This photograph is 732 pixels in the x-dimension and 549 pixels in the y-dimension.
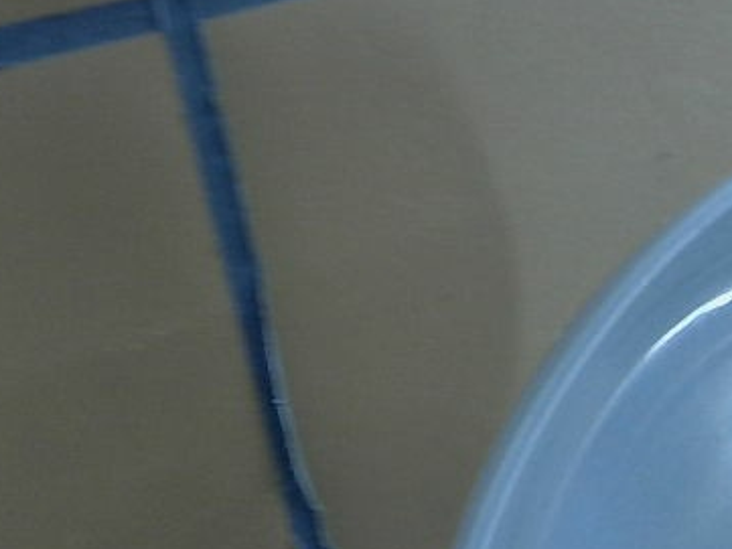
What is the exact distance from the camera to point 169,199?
0.803 feet

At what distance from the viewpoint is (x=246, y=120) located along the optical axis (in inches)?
9.82

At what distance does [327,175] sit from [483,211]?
5.2cm

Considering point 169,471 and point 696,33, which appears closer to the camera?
point 169,471

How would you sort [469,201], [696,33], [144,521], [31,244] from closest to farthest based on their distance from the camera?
[31,244] < [144,521] < [469,201] < [696,33]

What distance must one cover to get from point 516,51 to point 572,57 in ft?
0.067

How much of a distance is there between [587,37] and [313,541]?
6.77 inches

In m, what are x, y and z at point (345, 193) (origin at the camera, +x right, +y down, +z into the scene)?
(-0.006, -0.023, 0.265)

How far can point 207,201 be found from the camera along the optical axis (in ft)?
0.816

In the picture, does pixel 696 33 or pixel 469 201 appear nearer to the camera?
pixel 469 201

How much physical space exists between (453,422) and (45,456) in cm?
11.7

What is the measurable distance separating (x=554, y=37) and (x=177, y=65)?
11.6 centimetres

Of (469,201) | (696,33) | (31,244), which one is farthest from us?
(696,33)

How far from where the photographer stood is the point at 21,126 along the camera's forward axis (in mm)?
227

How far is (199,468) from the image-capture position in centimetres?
25.8

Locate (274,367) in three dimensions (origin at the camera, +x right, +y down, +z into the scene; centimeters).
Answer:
(-2.5, 2.5, 25.9)

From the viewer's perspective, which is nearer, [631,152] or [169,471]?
[169,471]

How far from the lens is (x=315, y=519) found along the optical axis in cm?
27.1

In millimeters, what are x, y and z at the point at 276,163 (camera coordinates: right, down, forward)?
(-24, -30, 255)

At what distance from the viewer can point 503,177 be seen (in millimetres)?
284

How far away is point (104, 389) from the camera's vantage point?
0.245 m

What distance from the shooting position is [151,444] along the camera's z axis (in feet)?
0.827

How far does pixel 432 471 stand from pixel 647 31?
0.154 meters
